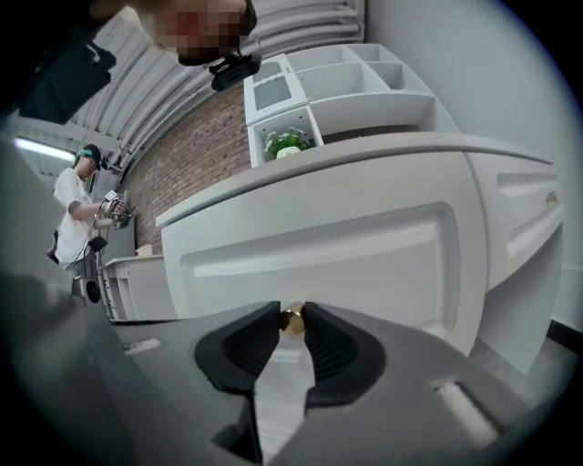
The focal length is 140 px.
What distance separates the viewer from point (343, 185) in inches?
4.08

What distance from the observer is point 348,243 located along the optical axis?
10.7cm

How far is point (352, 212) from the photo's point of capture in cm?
10.3

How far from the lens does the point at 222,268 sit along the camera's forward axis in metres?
0.130

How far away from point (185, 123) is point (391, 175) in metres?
2.118

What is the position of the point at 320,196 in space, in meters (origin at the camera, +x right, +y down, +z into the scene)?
(0.022, -0.031, 0.107)

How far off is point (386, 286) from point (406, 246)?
1.49 inches

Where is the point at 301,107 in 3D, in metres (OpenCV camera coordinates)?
(0.041, -0.551, 0.476)

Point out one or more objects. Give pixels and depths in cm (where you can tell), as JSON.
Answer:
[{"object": "green plant", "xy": [286, 142], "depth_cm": 53.5}, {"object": "small brass knob", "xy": [292, 321], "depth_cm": 9.5}, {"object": "person", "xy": [78, 205]}]

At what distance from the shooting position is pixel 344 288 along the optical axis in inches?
4.13

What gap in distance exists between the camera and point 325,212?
0.351 ft

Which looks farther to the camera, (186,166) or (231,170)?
(186,166)

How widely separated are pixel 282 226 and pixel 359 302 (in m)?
0.091

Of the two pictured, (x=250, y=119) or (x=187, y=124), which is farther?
(x=187, y=124)

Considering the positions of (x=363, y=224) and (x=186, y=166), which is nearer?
(x=363, y=224)

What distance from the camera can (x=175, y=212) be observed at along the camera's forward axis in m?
0.143

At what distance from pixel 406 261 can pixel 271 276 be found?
11.8 centimetres

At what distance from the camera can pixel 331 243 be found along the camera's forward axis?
11.0 cm
